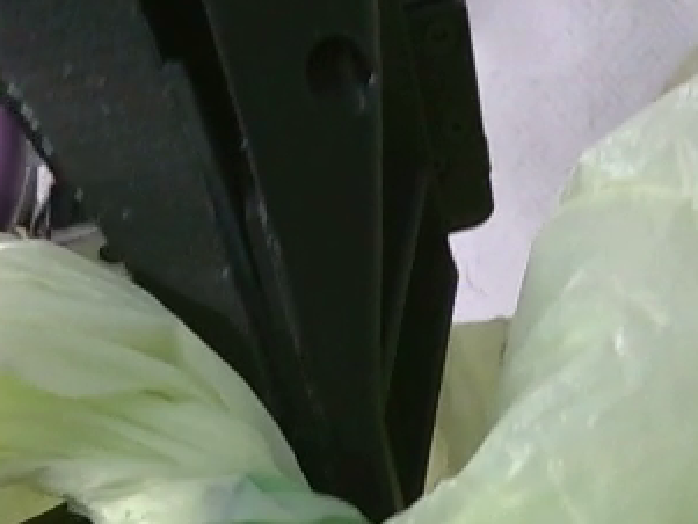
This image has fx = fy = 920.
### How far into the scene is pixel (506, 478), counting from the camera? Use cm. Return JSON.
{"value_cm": 8.9}

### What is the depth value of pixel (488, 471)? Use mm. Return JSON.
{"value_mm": 91}

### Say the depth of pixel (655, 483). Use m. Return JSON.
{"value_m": 0.087}

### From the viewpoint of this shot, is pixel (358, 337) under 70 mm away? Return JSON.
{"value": false}

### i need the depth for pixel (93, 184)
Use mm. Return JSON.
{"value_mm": 115}

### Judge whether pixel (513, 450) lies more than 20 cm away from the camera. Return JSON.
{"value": false}

